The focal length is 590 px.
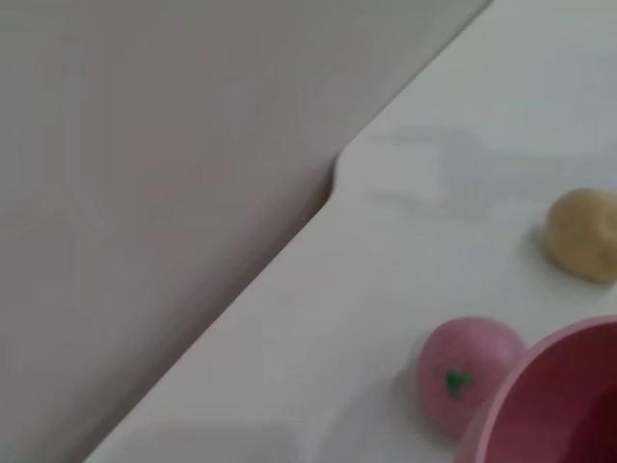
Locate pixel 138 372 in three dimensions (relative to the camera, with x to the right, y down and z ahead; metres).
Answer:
(-0.107, 0.091, 0.385)

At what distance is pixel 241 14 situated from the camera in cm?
30.7

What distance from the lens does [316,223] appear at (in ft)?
1.420

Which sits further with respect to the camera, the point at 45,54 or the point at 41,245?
the point at 41,245

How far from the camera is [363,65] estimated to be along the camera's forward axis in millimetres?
446

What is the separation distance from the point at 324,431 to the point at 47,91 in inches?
8.97

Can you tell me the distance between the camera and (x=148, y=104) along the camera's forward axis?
28.4 cm

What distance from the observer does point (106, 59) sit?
0.823ft

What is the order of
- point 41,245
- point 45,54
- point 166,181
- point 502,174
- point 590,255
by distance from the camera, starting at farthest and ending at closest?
point 502,174 → point 590,255 → point 166,181 → point 41,245 → point 45,54

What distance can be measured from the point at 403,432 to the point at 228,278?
164 millimetres

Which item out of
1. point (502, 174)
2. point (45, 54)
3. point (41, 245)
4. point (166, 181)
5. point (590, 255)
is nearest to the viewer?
point (45, 54)

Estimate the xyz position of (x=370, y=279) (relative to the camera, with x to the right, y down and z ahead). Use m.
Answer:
(0.047, 0.031, 0.400)

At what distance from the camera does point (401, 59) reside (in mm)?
495

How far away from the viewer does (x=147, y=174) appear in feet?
1.000

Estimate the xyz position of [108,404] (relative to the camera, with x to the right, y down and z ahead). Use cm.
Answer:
(-12.2, 10.8, 37.4)

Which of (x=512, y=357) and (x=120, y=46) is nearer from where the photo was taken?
(x=120, y=46)

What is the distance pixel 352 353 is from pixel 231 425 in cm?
8.4

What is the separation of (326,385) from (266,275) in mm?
90

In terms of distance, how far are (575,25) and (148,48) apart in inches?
18.37

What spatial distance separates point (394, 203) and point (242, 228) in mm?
117

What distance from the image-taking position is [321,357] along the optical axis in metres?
0.365

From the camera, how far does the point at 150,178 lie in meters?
0.309

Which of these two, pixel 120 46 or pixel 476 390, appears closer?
pixel 120 46
